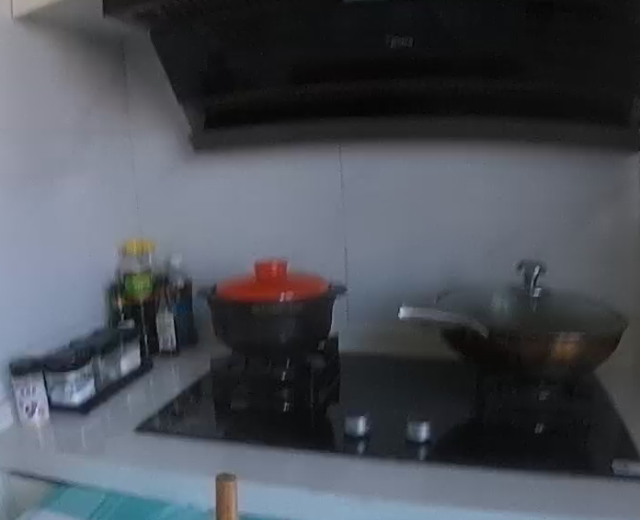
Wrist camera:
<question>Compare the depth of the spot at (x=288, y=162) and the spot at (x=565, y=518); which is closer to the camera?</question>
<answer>The nearer one is the spot at (x=565, y=518).</answer>
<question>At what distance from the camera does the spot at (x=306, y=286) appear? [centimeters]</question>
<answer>90.9 cm, roughly.</answer>
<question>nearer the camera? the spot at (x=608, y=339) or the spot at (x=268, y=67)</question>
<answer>Closer: the spot at (x=608, y=339)</answer>
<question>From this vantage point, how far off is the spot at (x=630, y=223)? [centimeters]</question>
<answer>Around 102.0 cm.</answer>
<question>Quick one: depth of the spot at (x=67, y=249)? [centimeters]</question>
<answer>Approximately 102.1 cm.</answer>
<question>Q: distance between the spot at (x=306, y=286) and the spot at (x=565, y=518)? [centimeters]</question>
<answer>Estimated: 52.6 cm.</answer>
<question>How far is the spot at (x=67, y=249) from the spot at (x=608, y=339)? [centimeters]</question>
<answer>My estimate is 95.0 cm.</answer>
